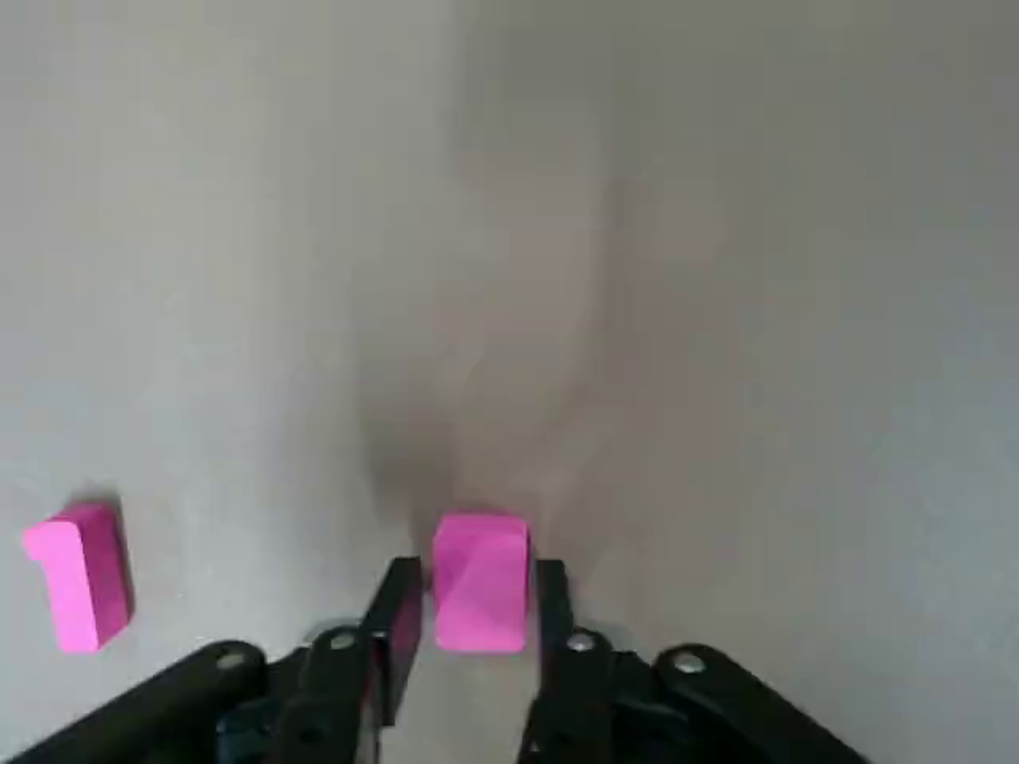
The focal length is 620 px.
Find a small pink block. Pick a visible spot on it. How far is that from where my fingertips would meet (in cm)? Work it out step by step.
Where the fingertips would meet: pixel (479, 591), depth ≈ 15.6 cm
Small pink block: pixel (75, 548), depth ≈ 15.9 cm
Forward = object depth − fingertip depth = 15.9 − 15.6 = 0.3 cm
Right of the fingertips ≈ -10.5 cm
Down from the fingertips ≈ -1.0 cm
Total distance = √(forward² + right² + down²) = √(0.3² + (-10.5)² + (-1.0)²) = 10.6 cm
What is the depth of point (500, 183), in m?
0.148
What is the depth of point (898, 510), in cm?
15.8
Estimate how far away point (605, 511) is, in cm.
16.2
